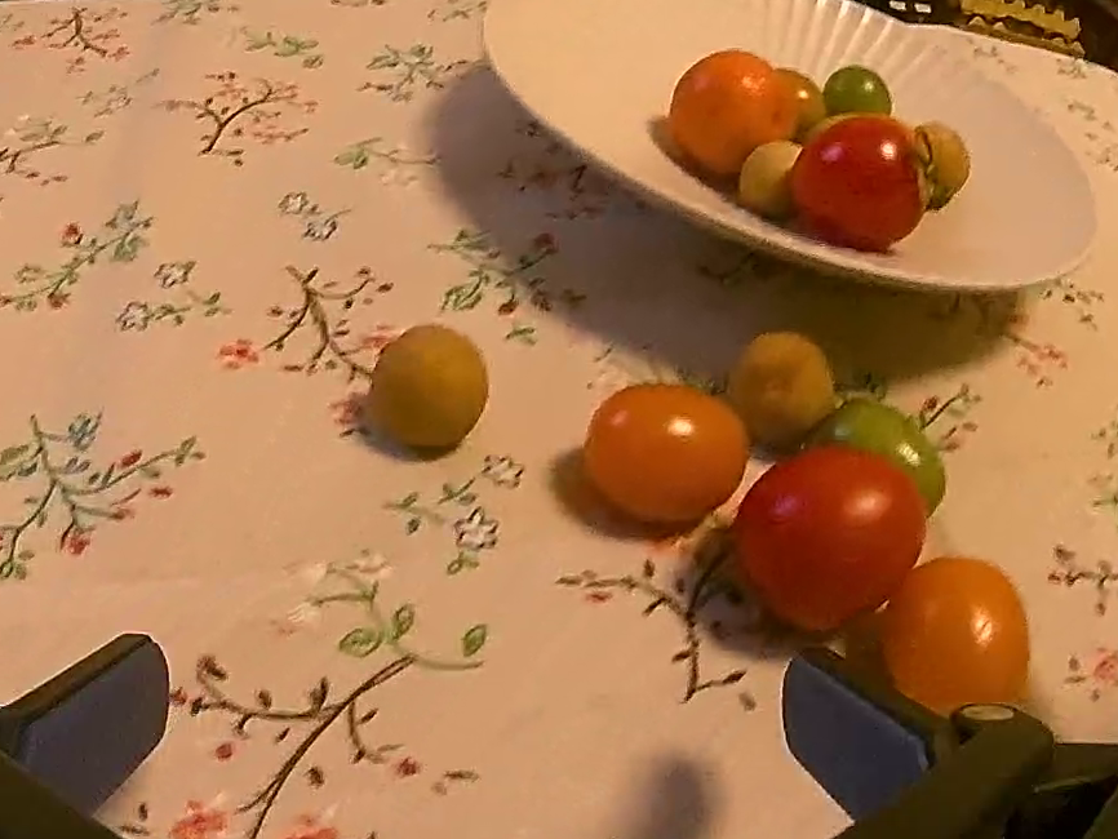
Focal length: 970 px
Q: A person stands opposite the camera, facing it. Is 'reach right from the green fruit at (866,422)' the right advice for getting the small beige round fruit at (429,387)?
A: yes
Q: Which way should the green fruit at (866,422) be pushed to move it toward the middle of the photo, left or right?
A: left
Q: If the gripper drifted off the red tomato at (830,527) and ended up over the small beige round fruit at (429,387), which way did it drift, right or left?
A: left
